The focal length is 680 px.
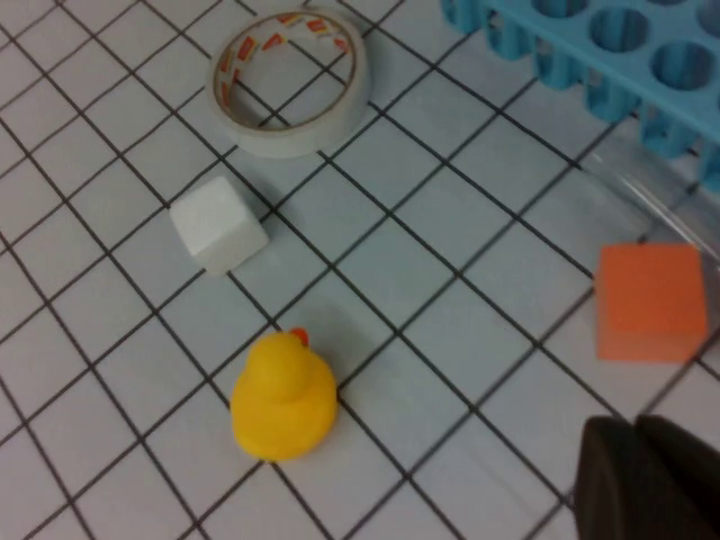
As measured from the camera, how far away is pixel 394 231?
415 millimetres

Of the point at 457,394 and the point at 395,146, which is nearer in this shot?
the point at 457,394

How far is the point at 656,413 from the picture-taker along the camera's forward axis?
1.112 ft

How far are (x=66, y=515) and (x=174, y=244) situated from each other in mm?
169

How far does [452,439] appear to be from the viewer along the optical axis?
1.157 feet

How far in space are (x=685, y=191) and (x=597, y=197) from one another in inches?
1.85

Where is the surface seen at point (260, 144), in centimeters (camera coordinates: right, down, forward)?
(-5.9, -8.8, 44.7)

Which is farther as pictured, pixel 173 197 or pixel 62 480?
pixel 173 197

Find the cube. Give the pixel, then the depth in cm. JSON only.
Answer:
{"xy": [650, 303], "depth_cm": 32.0}

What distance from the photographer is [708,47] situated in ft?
0.98

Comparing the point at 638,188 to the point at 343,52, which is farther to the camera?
the point at 343,52

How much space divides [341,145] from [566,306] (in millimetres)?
177

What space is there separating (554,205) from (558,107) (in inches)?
2.83

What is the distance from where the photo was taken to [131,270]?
43.2 cm

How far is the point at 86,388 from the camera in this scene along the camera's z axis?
0.40 meters

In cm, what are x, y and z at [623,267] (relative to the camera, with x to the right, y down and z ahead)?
(13.2, -0.6, 33.0)

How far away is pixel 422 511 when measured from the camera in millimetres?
339

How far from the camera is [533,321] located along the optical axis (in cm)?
37.4
